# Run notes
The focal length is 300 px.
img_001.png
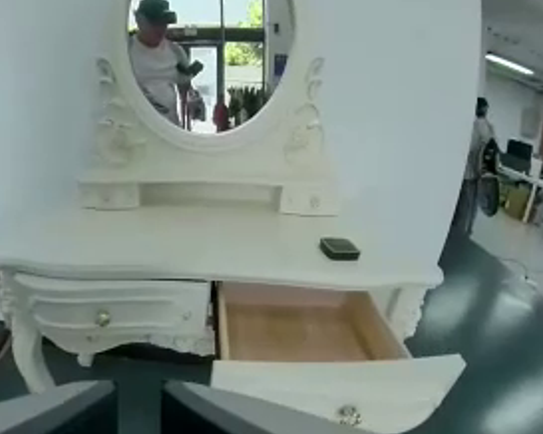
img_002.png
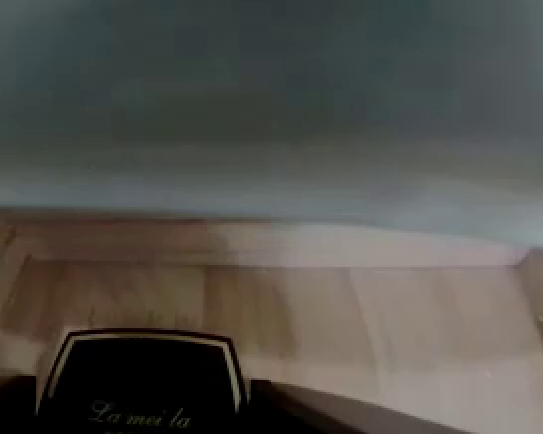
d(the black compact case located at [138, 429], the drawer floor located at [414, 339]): 13.7 cm
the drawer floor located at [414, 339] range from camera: 15.4 cm
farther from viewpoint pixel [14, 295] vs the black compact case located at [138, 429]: Pixel [14, 295]
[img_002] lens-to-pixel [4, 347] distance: 9.6 cm
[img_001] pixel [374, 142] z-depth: 97.6 cm
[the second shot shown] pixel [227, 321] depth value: 14.0 cm
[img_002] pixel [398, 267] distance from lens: 18.3 cm
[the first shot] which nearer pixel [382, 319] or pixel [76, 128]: Pixel [382, 319]
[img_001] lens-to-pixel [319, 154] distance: 94.0 cm
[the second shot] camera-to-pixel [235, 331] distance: 13.7 cm
